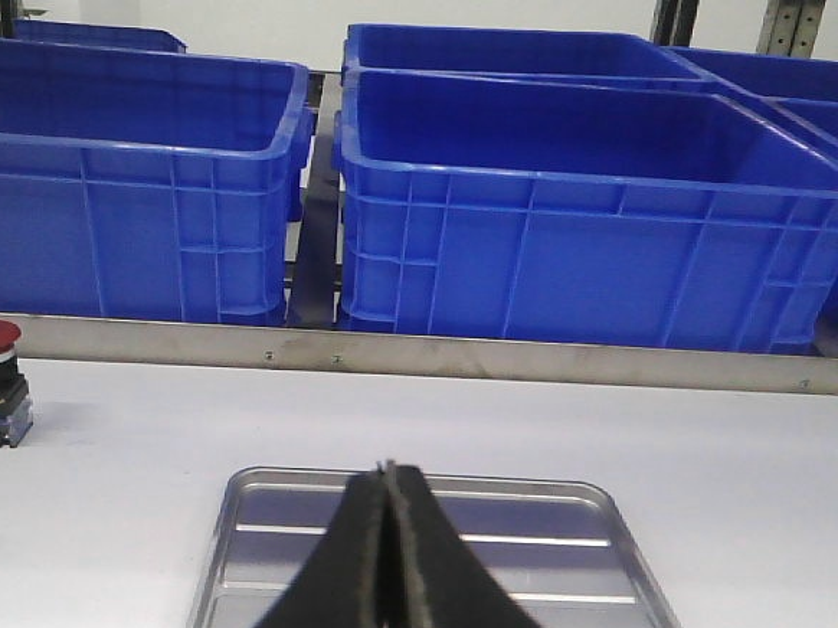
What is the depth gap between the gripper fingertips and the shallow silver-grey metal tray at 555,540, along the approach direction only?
25.1 centimetres.
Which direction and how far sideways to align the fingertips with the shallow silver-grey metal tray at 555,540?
Right 10.2 centimetres.
